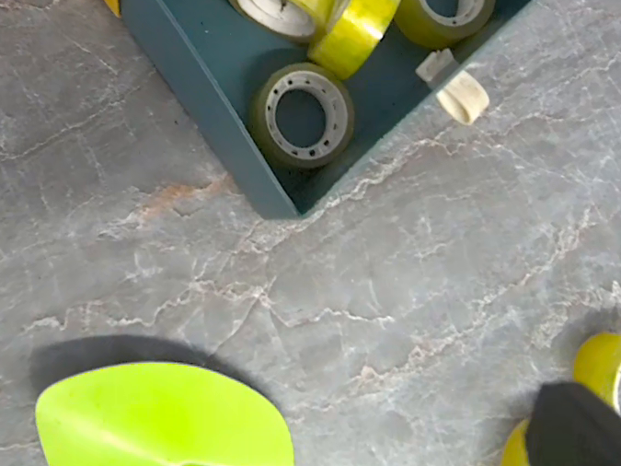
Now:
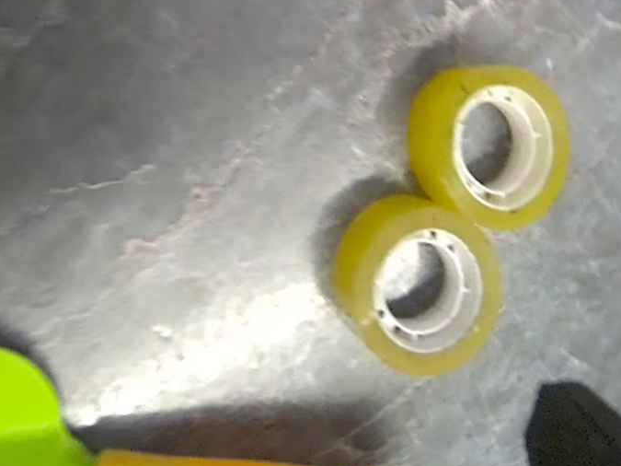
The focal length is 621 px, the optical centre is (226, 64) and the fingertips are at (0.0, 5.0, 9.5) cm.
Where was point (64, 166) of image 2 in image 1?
[338, 294]
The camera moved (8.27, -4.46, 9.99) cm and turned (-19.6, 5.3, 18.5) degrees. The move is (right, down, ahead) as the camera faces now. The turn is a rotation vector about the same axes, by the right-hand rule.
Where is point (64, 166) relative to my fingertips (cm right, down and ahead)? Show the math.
Match in image 1: (338, 294)
Lens distortion: small
Corrected for the turn = (338, 294) rotated by (19.6, -5.3, -18.5) degrees = (305, 39)
Shift in x = 305 - 64 = 241 px
Pixels from centre = 305 - 226 = 79 px
Depth = (focal length * move right - pixels from centre * move ahead) / shift = (621 * 8.27 - 79 * 9.99) / 241 = (5135.67 - 789.21) / 241 = 4346.46 / 241 = 18.0 cm
Right of the camera ≈ -4.7 cm
Down from the camera ≈ 2.8 cm
Offset = (right, down, depth) - fingertips = (-4.7, 2.8, 18.0) - (0.0, 5.0, 9.5) = (-4.7, -2.2, 8.5) cm
Between the fingers? no
